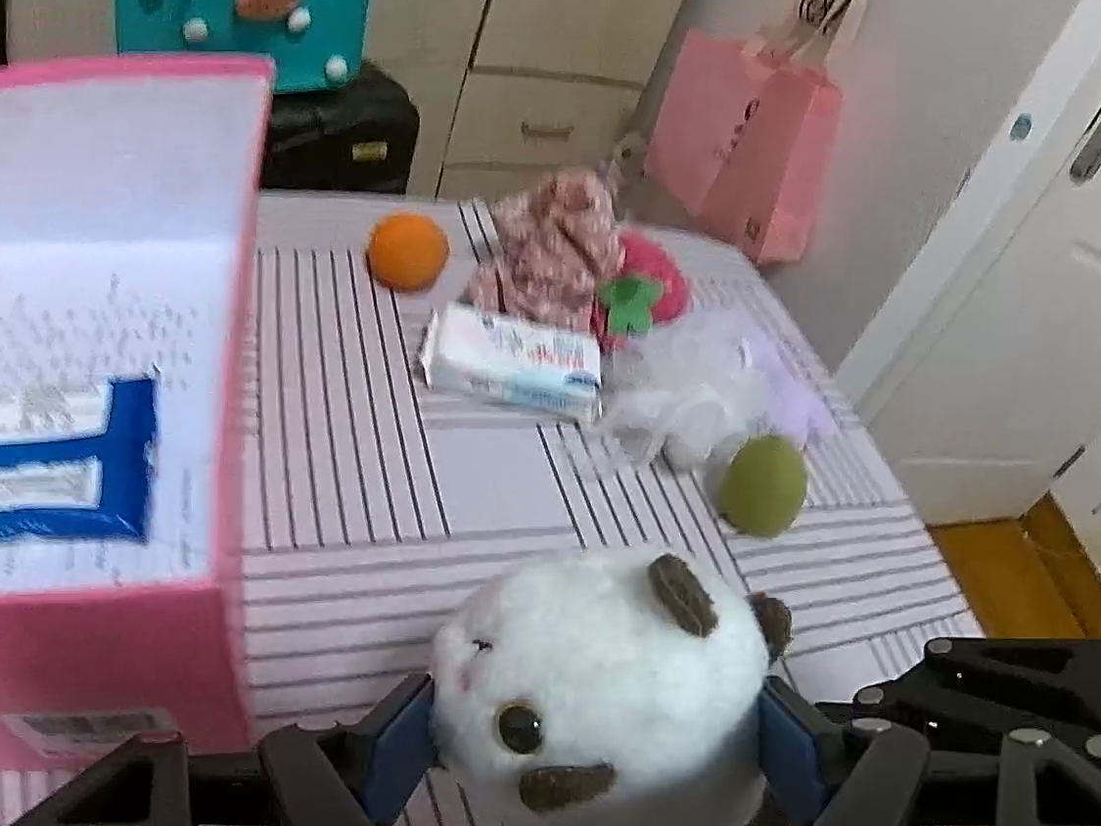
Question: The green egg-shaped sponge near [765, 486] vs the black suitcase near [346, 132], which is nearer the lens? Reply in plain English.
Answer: Between the green egg-shaped sponge near [765, 486] and the black suitcase near [346, 132], the lens is nearest to the green egg-shaped sponge.

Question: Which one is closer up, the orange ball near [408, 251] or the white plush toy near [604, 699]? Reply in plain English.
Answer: In the depth comparison of the orange ball near [408, 251] and the white plush toy near [604, 699], the closer one is the white plush toy.

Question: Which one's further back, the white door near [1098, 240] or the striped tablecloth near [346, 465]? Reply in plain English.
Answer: In this photo, of the white door near [1098, 240] and the striped tablecloth near [346, 465], the more distant one is the white door.

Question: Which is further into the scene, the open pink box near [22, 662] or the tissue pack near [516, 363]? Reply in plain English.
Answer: As for the open pink box near [22, 662] and the tissue pack near [516, 363], the farther away is the tissue pack.

